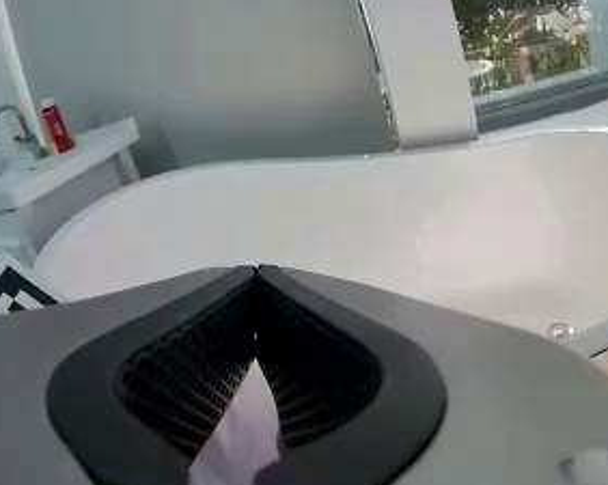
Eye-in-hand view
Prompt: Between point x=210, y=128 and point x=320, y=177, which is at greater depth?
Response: I'd go with point x=210, y=128.

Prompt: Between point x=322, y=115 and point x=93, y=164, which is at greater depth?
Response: I'd go with point x=322, y=115.

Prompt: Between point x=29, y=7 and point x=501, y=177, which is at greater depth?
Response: I'd go with point x=29, y=7.

